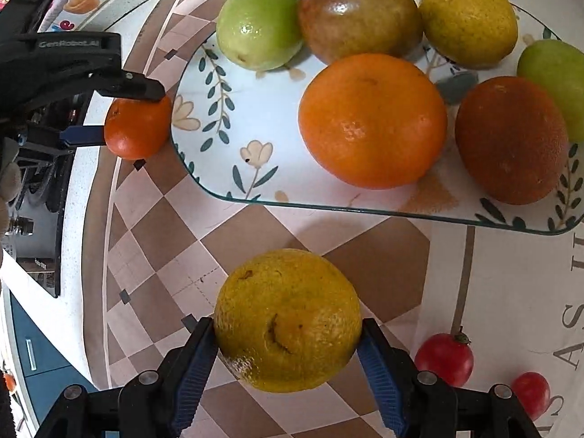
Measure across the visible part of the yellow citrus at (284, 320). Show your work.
True span: about 5.6 cm
Edges: (214, 332), (360, 308)
Span in the image = sqrt((360 - 214)^2 + (332 - 308)^2) = 148 px
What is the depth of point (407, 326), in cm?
13.2
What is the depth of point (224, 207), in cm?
17.3
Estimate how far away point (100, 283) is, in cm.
23.1
